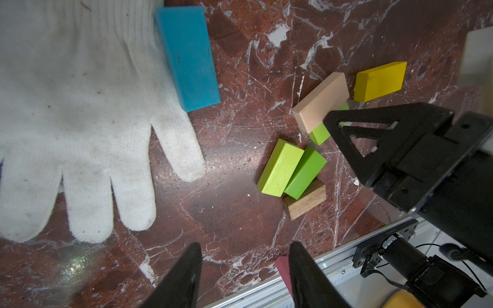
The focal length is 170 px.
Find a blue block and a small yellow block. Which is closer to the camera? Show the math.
Blue block: pixel (182, 26), depth ≈ 11.1 cm
Small yellow block: pixel (379, 81), depth ≈ 19.5 cm
Compare the depths: 11.1 < 19.5
Closer to the camera: blue block
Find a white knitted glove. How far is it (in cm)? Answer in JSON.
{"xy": [88, 89], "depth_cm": 11.5}
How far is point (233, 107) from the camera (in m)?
0.161
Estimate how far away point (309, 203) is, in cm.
23.5
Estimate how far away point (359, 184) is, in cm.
28.9
